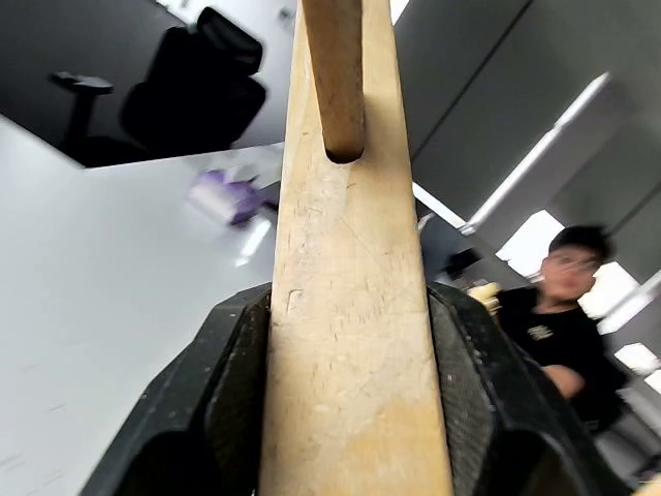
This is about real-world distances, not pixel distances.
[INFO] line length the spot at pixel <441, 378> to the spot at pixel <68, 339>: 319 millimetres.
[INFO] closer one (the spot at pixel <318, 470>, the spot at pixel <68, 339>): The spot at pixel <318, 470>.
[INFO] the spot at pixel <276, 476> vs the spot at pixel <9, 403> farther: The spot at pixel <9, 403>.
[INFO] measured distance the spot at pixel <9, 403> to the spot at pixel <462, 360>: 292 millimetres.
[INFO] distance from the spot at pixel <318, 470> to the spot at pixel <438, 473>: 24 millimetres.
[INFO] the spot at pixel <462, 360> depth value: 62 millimetres.
